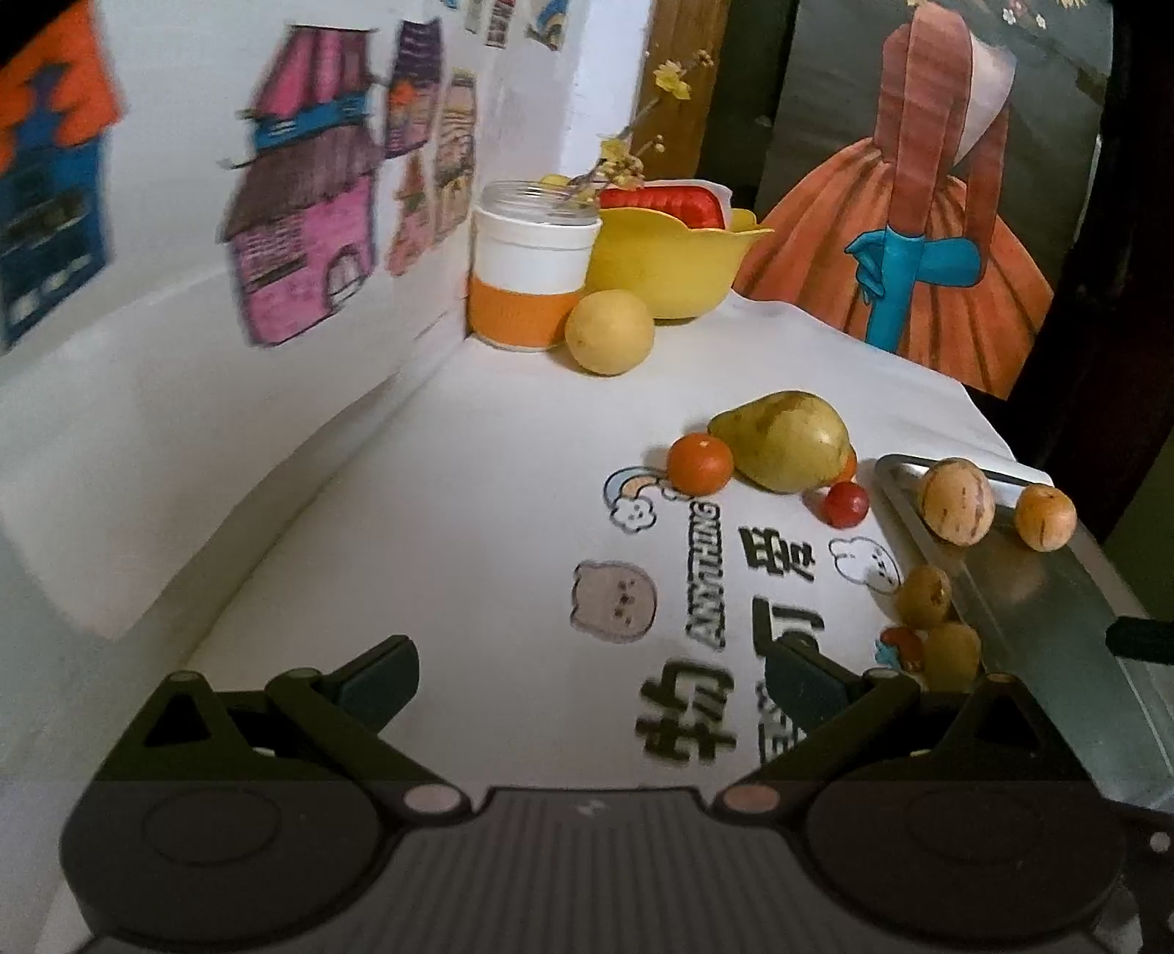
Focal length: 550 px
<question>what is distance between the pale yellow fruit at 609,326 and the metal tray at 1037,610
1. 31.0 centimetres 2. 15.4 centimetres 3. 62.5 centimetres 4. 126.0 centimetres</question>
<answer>1</answer>
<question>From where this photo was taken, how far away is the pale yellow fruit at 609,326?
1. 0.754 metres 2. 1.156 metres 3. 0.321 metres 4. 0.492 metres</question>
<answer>3</answer>
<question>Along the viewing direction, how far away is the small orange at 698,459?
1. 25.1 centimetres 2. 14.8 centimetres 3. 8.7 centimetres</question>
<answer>1</answer>
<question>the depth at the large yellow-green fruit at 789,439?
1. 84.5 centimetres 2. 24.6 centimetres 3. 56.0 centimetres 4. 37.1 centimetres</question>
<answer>2</answer>
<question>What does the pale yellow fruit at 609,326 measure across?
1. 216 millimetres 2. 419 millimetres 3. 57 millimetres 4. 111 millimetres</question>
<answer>3</answer>
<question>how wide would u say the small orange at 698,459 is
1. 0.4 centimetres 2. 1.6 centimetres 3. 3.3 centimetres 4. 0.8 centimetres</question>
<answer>3</answer>
